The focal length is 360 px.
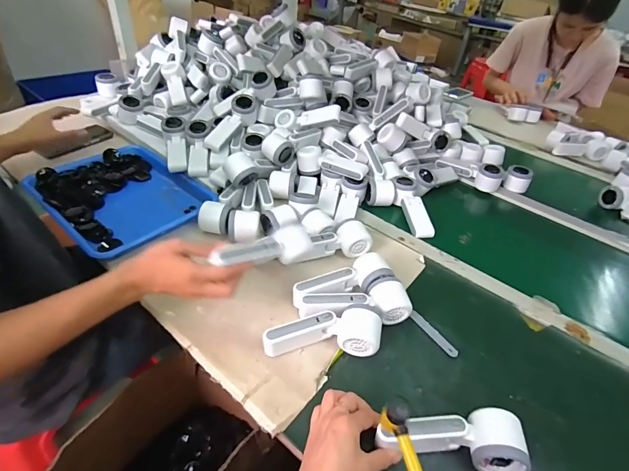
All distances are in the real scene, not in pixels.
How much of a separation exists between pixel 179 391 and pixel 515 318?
78.7 centimetres

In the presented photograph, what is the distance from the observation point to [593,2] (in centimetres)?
115.8

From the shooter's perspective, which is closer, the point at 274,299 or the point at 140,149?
the point at 274,299

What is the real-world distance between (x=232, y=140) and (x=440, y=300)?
57.1 cm

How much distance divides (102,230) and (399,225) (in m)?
0.607

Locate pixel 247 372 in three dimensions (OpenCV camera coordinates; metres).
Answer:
(-0.088, 0.180, 0.483)

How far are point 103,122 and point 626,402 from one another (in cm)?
121.7

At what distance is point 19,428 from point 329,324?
55.7 centimetres

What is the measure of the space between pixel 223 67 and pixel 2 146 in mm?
543

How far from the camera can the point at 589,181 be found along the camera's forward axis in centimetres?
109.8

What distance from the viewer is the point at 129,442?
0.847 m

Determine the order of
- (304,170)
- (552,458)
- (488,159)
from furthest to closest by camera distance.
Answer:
(488,159), (304,170), (552,458)

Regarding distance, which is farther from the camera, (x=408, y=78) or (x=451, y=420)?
(x=408, y=78)

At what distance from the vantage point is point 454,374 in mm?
513

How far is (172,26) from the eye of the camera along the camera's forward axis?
1043 mm

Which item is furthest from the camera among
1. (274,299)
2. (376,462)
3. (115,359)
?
(115,359)

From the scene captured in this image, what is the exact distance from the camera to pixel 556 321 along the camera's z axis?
0.598 meters

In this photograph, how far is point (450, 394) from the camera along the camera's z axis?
49.3cm

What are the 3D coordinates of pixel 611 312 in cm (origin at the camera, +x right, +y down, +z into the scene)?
(70.7, 18.1, 85.1)

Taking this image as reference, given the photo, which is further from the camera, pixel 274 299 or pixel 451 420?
pixel 274 299

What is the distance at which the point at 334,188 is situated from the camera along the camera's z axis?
2.617ft

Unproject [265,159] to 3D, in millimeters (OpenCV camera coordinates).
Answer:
(-110, -172, 806)

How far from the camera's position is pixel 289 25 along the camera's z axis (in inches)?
42.18
